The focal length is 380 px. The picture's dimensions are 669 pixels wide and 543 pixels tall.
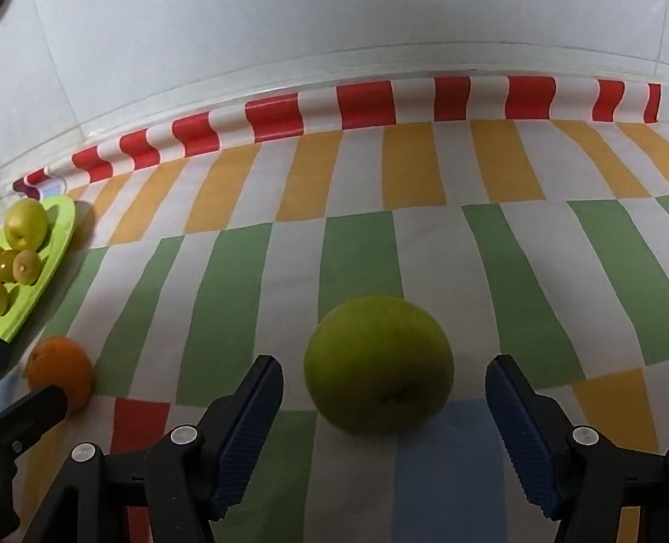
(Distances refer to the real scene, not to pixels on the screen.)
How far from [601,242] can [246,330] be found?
19.2 centimetres

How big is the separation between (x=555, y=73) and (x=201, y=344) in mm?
319

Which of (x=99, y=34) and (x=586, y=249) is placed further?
(x=99, y=34)

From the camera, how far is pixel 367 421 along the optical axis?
0.111 metres

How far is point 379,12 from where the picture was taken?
9.25 inches

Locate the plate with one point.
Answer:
[57, 237]

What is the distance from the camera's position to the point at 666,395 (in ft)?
0.344

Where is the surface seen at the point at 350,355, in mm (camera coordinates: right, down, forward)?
(5, 25, 109)

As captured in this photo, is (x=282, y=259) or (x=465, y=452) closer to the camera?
(x=465, y=452)

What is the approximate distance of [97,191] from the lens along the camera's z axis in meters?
0.317

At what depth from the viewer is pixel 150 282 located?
210mm

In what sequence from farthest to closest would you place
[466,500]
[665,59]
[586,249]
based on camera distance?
[665,59] > [586,249] > [466,500]

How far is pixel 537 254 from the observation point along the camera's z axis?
171 millimetres

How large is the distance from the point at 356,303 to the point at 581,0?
1.007 ft

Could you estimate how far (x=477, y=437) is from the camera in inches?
4.75

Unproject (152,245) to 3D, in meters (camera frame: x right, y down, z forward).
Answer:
(-0.125, -0.017, 0.235)

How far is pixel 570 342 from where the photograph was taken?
135mm

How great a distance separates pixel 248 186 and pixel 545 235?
19.6 cm

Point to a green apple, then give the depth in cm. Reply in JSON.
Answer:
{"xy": [379, 365], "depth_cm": 10.5}
